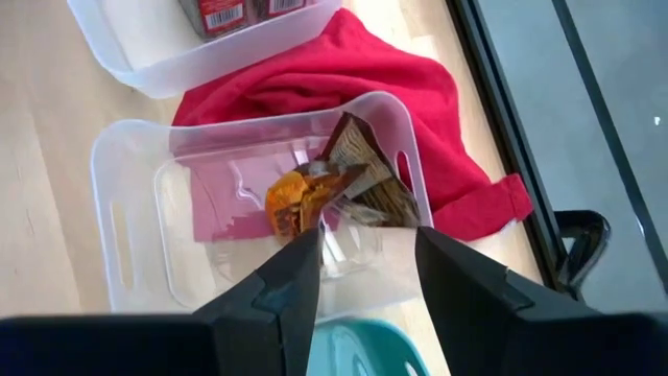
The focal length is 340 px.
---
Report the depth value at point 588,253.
About 30.6 cm.
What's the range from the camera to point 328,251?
About 29.1 cm.
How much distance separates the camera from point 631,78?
About 155.4 cm.
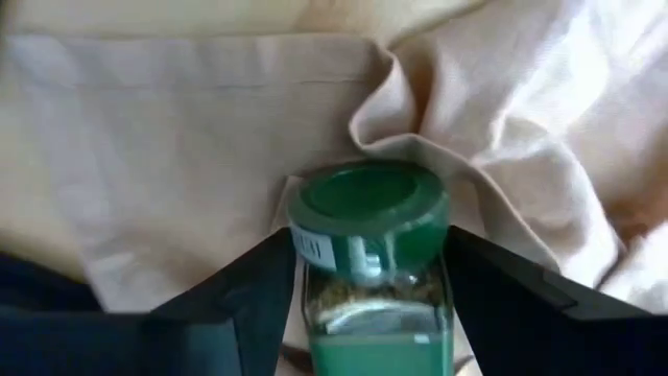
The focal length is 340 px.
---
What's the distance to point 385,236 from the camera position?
About 7.8 cm.
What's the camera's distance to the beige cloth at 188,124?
About 10.5 cm.
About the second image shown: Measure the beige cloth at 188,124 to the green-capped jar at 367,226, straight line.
About 6.5 cm.
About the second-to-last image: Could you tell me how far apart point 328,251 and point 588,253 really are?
About 23.8 cm.
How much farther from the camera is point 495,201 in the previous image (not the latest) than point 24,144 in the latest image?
16.2 cm.
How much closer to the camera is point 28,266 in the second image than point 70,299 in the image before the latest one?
11.7 cm.
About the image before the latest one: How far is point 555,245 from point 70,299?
About 41.5 cm.
